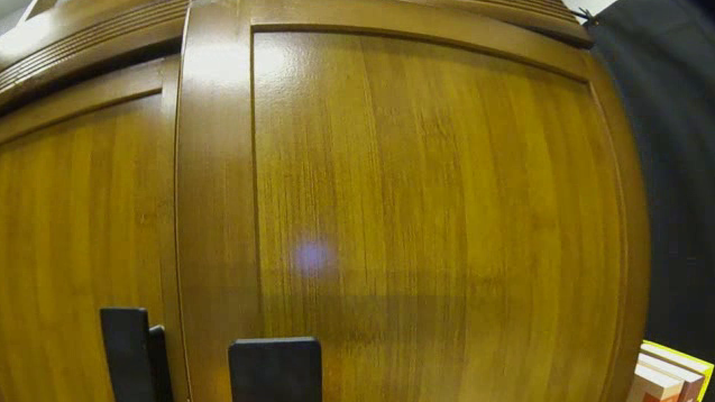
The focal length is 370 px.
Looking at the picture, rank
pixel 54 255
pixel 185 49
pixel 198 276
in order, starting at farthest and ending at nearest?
1. pixel 54 255
2. pixel 185 49
3. pixel 198 276

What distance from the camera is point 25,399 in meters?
0.163

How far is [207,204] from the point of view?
15.7cm

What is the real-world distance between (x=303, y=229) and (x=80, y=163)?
18.3 centimetres

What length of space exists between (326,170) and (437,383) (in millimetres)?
140

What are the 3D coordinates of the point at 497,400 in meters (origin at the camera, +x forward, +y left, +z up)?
(0.172, -0.092, -0.125)

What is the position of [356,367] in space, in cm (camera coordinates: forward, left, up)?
(16.3, -0.2, -9.4)

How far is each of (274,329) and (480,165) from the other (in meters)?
0.145

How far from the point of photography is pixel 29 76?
0.199 meters

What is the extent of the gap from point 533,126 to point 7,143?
1.327ft

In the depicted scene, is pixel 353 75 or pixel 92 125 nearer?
pixel 353 75

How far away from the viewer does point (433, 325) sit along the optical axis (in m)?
0.172

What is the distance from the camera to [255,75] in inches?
6.90

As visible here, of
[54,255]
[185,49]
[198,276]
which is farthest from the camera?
[54,255]

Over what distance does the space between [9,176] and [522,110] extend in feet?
1.270

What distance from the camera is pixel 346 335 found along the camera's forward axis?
165mm

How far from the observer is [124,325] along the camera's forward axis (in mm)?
150

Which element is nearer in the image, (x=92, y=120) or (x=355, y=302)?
(x=355, y=302)

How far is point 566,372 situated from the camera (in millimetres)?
179

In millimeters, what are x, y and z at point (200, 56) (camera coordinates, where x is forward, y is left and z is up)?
(171, 78, 95)

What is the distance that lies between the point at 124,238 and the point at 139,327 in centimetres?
7.8

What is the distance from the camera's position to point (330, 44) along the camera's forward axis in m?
0.185
